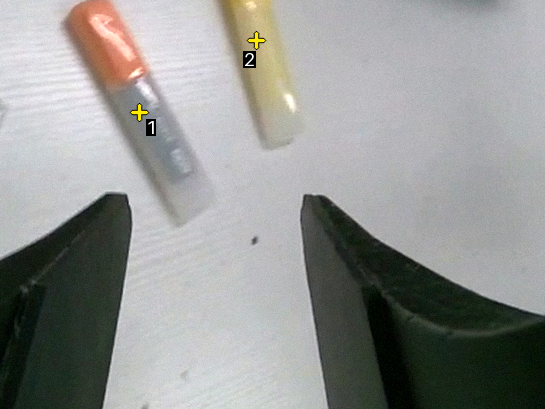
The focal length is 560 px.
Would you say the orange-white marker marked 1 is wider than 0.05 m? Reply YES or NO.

NO

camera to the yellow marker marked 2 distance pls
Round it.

About 0.31 m

